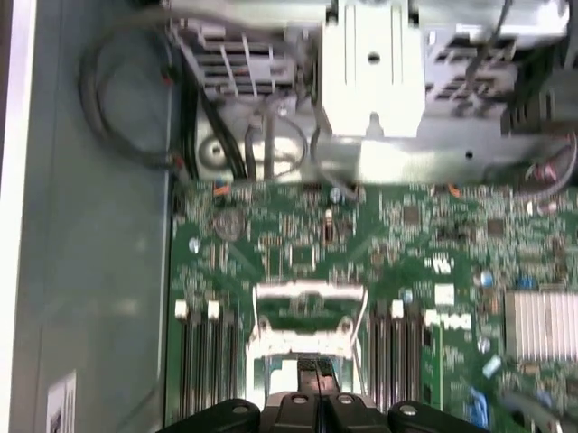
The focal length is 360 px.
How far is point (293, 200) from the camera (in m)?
0.243
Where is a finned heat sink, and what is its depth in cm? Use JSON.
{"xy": [542, 325], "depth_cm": 23.1}
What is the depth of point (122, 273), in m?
0.177
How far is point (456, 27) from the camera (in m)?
0.170
